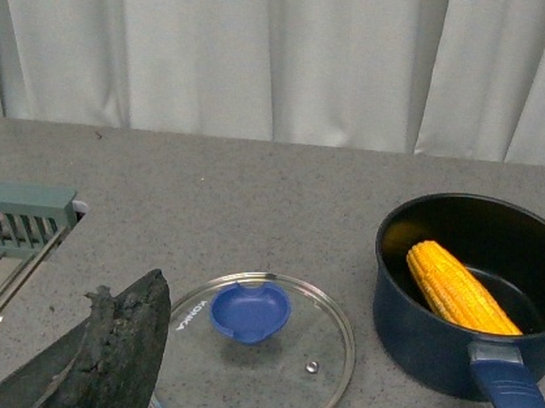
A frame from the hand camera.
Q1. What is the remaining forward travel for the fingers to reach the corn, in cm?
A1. 24 centimetres forward.

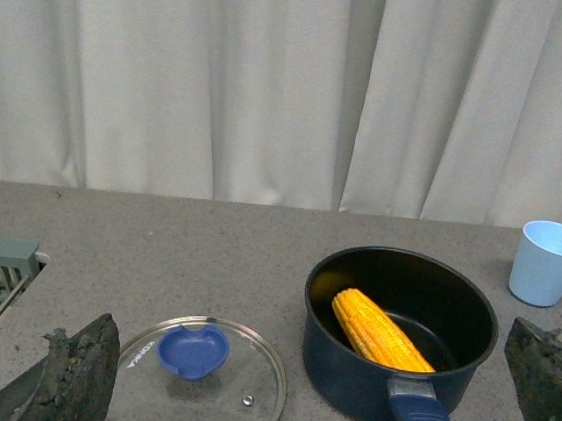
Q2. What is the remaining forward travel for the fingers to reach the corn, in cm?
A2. 24 centimetres forward.

